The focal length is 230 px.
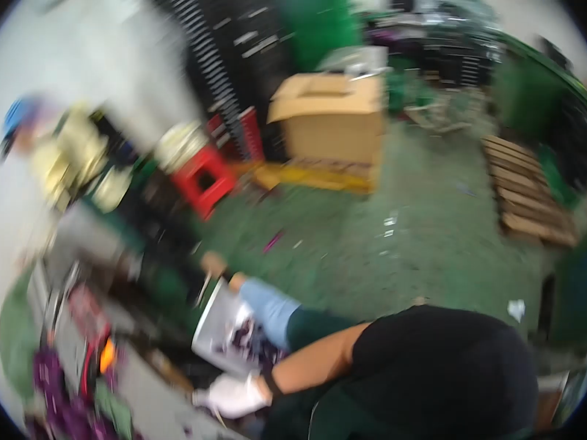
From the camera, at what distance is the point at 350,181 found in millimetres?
1457

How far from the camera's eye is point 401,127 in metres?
1.732

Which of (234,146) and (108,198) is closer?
(108,198)

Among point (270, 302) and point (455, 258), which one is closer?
point (270, 302)

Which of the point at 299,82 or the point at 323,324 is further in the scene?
the point at 299,82

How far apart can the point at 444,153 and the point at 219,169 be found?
5.969ft

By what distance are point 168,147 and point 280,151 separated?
0.773 m

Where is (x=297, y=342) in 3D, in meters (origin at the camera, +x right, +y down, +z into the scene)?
(0.013, 0.338, 0.556)

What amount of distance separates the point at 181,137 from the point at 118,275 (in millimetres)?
1264

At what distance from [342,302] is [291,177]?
908 millimetres

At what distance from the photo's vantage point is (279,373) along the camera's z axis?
0.316 m

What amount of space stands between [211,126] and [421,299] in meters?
1.700

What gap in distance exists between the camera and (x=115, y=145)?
103.3 cm

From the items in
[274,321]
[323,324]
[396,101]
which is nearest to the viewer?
[323,324]

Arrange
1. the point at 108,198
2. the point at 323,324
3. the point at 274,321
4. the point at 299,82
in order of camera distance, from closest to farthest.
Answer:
1. the point at 323,324
2. the point at 274,321
3. the point at 108,198
4. the point at 299,82

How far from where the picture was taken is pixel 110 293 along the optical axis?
1.328 metres

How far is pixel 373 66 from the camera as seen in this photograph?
1.151 m

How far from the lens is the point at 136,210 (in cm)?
156.5

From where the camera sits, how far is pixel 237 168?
5.331 feet

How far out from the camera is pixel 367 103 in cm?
100.4

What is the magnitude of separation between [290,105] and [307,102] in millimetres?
97

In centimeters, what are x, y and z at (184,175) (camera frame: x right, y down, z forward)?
(-79.7, -32.5, 150.1)

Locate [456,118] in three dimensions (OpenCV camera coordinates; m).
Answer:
(1.347, -0.825, 1.351)
